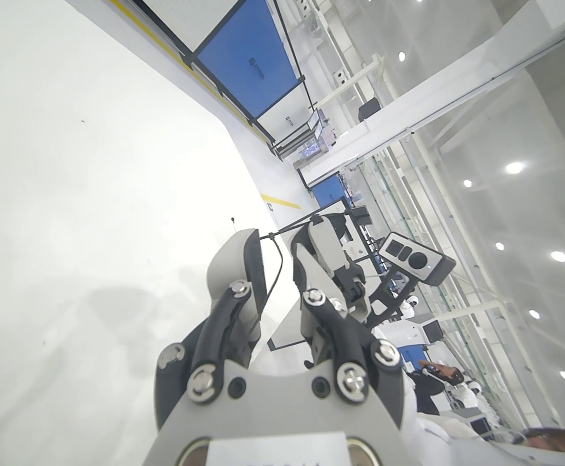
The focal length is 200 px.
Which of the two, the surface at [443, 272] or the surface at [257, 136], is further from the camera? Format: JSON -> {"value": "surface at [257, 136]"}
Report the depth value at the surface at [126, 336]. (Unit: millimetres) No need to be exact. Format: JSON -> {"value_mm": 174}
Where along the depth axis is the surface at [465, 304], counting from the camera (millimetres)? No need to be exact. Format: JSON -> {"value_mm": 3664}
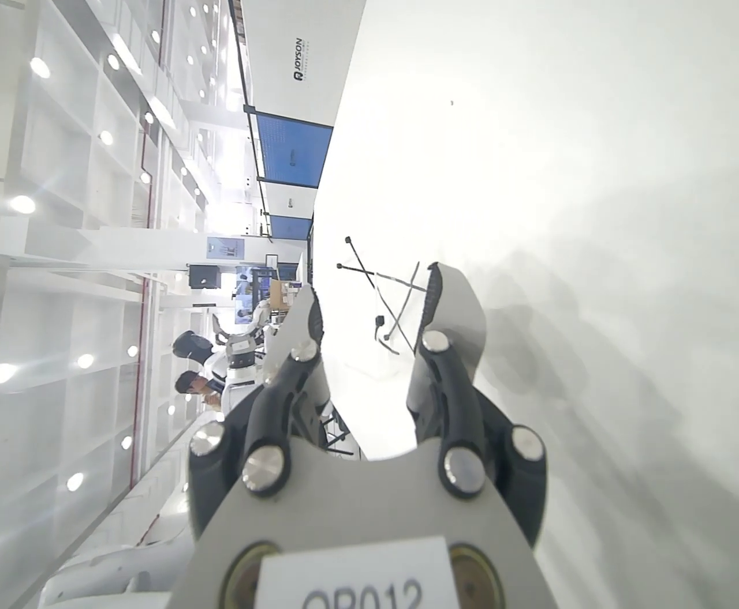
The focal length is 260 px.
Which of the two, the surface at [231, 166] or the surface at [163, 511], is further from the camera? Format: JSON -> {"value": "surface at [231, 166]"}
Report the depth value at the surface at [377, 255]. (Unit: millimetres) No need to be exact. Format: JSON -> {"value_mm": 291}
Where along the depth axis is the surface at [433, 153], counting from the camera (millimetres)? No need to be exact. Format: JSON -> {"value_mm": 171}
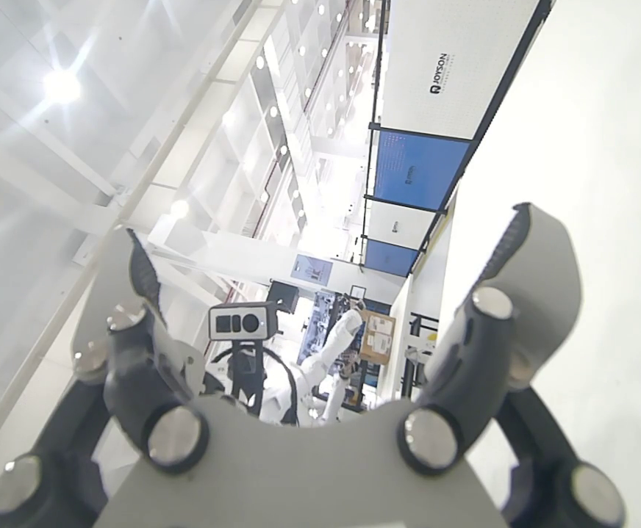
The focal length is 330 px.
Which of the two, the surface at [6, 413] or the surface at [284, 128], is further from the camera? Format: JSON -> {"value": "surface at [284, 128]"}
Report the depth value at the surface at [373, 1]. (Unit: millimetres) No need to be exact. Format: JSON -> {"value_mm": 4827}
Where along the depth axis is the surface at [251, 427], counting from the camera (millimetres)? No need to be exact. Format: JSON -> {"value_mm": 68}
